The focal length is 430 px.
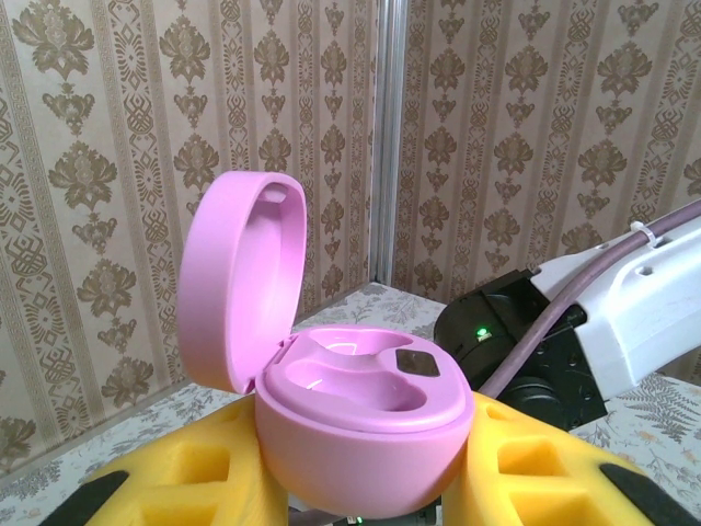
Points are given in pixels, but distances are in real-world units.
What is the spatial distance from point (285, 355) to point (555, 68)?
74.7 centimetres

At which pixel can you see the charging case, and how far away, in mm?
[362,422], 61 mm

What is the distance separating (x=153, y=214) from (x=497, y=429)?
55.3 cm

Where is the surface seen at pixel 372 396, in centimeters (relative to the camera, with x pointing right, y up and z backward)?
(0.3, -2.4, -7.8)

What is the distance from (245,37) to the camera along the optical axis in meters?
0.583

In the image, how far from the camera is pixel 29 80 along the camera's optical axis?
0.409 metres

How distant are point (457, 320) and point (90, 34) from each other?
47.4cm

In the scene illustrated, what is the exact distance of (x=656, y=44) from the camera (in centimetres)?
58.8

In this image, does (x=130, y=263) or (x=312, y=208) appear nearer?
(x=130, y=263)

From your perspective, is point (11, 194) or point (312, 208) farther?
point (312, 208)

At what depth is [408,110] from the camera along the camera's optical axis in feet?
2.762

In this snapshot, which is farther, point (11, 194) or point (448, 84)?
point (448, 84)

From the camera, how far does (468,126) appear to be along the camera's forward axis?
77.9 centimetres

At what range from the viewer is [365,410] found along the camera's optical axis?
6.4 cm

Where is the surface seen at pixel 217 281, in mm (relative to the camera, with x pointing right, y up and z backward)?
(-19, -2, -61)

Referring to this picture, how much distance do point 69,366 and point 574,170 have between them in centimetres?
77.2

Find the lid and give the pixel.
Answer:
[236,285]

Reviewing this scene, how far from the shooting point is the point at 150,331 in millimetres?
573

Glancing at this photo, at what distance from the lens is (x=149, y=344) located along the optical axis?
57.6 cm
